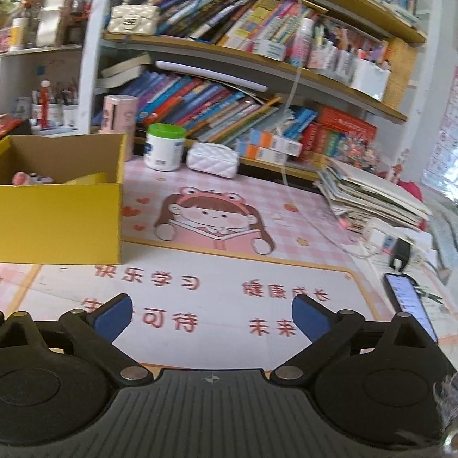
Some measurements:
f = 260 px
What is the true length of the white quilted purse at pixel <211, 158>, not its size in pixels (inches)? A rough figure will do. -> 5 inches.
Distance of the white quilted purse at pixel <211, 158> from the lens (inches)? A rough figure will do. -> 24 inches.
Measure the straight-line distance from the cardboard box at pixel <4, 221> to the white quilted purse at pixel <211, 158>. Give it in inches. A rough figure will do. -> 19 inches.
